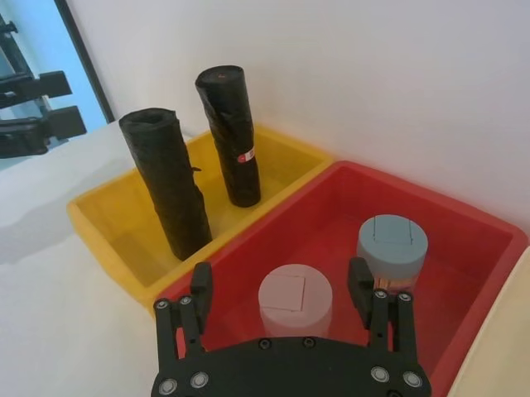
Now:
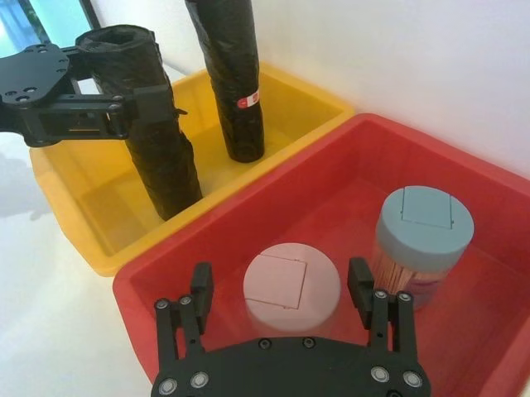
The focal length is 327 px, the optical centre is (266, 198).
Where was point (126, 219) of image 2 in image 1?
[146, 262]
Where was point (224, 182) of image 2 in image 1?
[228, 224]
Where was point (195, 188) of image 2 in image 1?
[207, 230]
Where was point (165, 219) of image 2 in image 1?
[181, 259]
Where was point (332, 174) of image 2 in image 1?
[319, 211]
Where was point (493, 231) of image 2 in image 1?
[452, 248]
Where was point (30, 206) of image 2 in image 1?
[59, 256]
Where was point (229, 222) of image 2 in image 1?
[240, 254]
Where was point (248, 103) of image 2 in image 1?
[246, 158]
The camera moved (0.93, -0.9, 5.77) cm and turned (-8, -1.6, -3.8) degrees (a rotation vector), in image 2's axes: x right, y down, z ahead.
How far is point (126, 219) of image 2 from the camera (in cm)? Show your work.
Same point in image 1: (146, 262)
Lens distortion: small
Corrected for the turn = (146, 262) rotated by (8, 1.6, 3.8) degrees = (156, 208)
Parallax in x = 156 - 126 = 30 px
Pixels from centre = 156 - 266 = -110 px
Depth = (focal length · move right - pixels from centre · move ahead) / parallax = (327 · 0.93 - (-110) · 5.77) / 30 = (304.11 - (-634.7)) / 30 = 938.81 / 30 = 31.3 cm
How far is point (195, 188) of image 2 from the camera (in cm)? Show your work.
Same point in image 1: (207, 230)
Lens distortion: small
Corrected for the turn = (207, 230) rotated by (8, 1.6, 3.8) degrees = (216, 181)
Parallax in x = 216 - 195 = 21 px
Pixels from centre = 216 - 266 = -50 px
Depth = (focal length · move right - pixels from centre · move ahead) / parallax = (327 · 0.93 - (-50) · 5.77) / 21 = (304.11 - (-288.5)) / 21 = 592.61 / 21 = 28.2 cm
